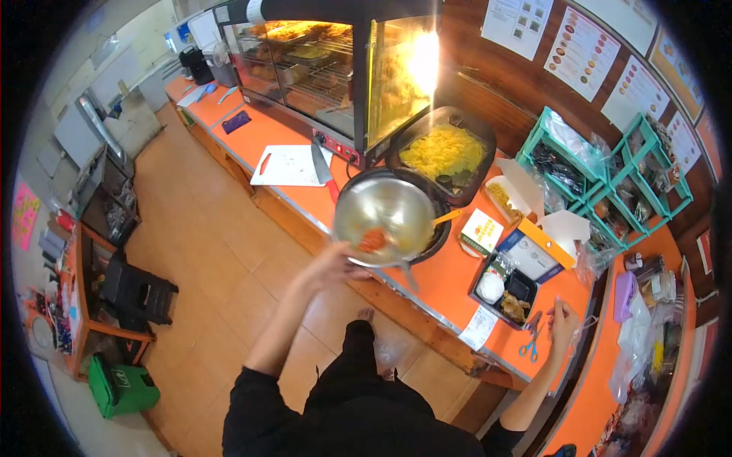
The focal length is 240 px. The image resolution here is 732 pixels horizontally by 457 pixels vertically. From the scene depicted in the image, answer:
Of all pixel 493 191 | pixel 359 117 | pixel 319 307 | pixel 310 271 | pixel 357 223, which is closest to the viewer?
pixel 310 271

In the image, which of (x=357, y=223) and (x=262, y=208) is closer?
(x=357, y=223)

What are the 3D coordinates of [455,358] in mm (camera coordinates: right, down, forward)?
(481, 688, 1136)

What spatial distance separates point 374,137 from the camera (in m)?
0.69

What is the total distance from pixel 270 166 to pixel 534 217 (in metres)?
1.01

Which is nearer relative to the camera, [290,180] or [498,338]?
[498,338]

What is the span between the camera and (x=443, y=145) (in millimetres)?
806

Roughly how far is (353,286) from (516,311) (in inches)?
35.39

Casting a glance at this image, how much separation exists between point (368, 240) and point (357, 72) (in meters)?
0.41

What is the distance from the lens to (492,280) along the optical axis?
2.028 ft

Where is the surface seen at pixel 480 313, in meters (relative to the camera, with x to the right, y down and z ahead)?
(0.327, 0.229, 0.615)

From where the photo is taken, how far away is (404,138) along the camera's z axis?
777mm

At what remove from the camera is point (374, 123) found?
25.00 inches

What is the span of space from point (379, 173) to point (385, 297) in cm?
74.6

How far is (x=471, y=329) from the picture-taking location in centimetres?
59.4

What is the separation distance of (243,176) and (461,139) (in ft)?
4.05

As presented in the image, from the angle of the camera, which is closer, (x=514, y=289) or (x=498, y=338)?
(x=498, y=338)

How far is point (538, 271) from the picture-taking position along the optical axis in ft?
1.93

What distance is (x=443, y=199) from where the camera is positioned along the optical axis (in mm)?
722

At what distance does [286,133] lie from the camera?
94.0 cm

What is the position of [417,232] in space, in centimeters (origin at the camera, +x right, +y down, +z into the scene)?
(8.9, -0.8, 43.4)

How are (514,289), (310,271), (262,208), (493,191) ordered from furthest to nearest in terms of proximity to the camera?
(262,208) > (493,191) > (514,289) > (310,271)

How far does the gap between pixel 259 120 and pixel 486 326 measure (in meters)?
1.30
